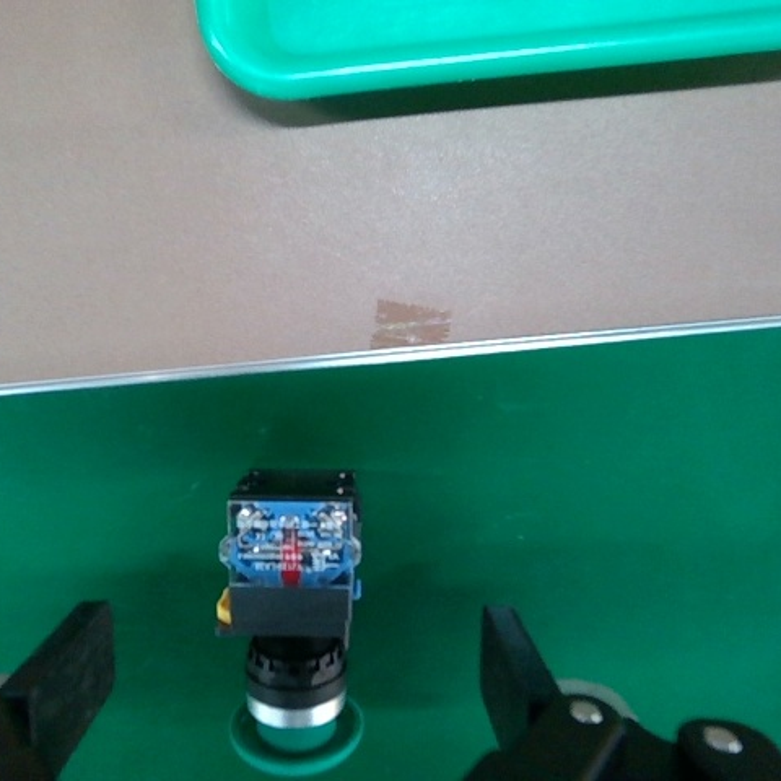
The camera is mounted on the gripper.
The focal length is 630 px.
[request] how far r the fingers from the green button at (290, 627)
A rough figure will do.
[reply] 17 millimeters
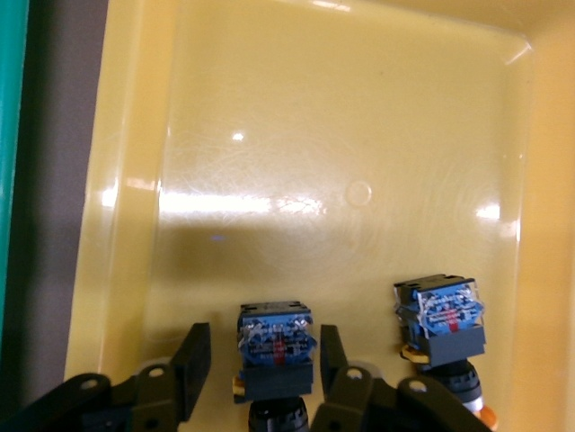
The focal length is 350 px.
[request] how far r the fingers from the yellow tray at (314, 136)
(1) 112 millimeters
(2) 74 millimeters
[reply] (1)
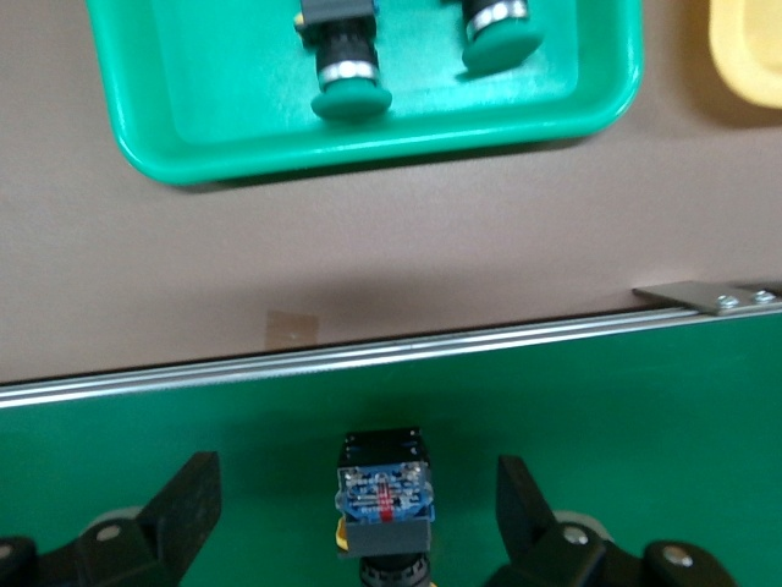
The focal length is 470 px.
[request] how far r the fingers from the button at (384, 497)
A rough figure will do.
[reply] 14 millimeters
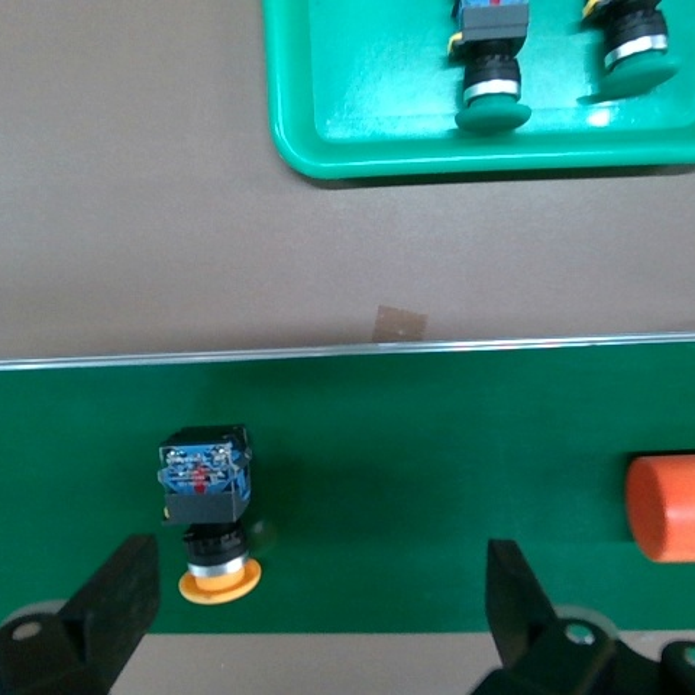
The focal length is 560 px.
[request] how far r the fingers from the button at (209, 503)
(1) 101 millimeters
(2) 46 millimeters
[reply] (1)
